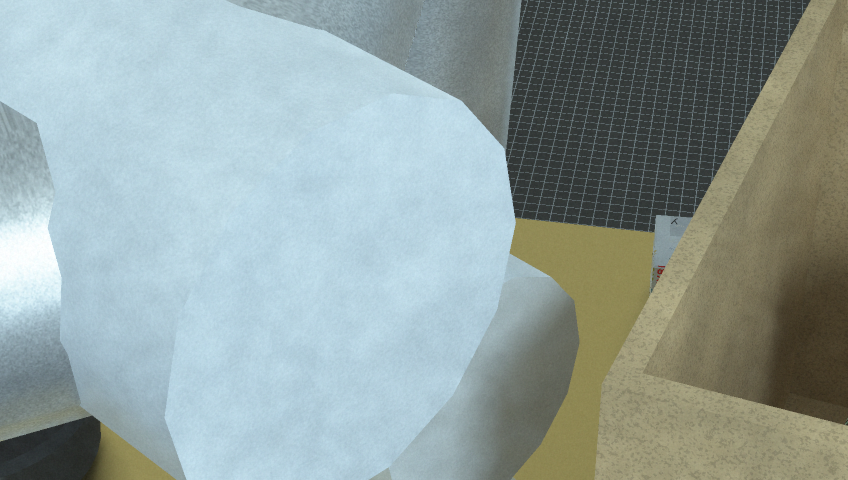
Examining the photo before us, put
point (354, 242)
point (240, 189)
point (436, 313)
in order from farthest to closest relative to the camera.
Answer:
point (436, 313), point (354, 242), point (240, 189)

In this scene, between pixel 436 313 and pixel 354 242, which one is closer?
pixel 354 242

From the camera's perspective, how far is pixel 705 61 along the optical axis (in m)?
2.802

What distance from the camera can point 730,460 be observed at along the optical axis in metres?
0.561

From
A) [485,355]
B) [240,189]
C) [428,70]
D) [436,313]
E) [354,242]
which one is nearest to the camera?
[240,189]

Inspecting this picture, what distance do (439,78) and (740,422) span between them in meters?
0.156

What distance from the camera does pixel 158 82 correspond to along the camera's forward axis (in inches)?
15.39

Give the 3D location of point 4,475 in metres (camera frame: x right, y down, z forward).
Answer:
(-0.175, 0.098, 0.812)

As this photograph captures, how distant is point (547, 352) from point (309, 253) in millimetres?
334

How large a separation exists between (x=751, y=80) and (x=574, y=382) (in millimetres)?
1906

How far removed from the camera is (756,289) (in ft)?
2.422

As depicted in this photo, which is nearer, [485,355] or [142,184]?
[142,184]

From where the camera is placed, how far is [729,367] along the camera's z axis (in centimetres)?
72.0

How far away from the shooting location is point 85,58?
0.402m

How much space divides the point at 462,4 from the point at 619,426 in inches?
5.74

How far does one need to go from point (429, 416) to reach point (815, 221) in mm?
448

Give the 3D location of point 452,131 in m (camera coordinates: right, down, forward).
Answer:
(0.006, -0.022, 0.402)

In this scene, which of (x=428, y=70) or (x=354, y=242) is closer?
(x=354, y=242)

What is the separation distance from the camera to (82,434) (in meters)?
0.843

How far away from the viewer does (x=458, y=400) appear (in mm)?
681

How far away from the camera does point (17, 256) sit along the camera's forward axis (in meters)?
0.388

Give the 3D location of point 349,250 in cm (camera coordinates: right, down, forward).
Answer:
(-1.5, 0.2, 39.4)

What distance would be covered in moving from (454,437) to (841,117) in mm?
242
